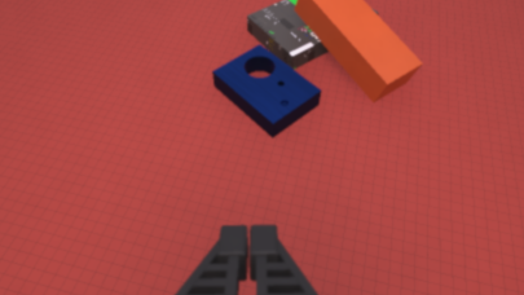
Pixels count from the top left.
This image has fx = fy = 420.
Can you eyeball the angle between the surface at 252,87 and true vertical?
90 degrees

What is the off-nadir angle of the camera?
36 degrees

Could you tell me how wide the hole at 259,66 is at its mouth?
1.3 in

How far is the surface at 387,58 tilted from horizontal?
14 degrees

